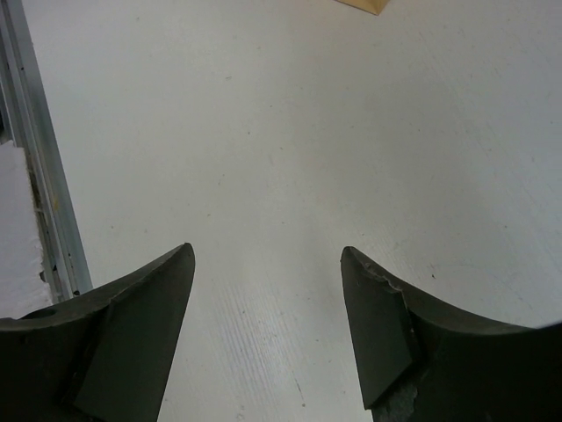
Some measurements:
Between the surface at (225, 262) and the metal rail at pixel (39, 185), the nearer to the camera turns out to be the surface at (225, 262).
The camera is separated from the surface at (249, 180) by 33 centimetres.
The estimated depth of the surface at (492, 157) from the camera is 29 centimetres.
